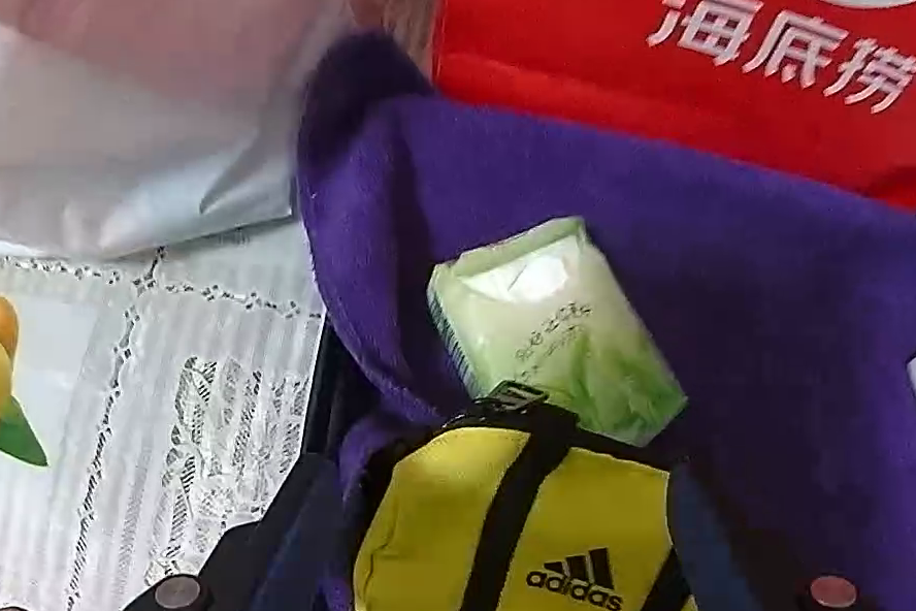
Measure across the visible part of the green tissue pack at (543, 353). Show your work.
Physical size ~ 5.7 cm
Edge pixels: (471, 396), (629, 303)
Size in the image = sqrt((629 - 471)**2 + (396 - 303)**2) = 183 px
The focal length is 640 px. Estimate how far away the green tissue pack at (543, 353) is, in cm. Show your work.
Depth = focal length * physical size / size in the image = 640 * 5.7 / 183 = 19.9 cm
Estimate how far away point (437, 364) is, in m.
0.192
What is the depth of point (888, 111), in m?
0.195
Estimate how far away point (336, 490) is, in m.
0.104
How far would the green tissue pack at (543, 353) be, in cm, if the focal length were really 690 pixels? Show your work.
Depth = focal length * physical size / size in the image = 690 * 5.7 / 183 = 21.5 cm
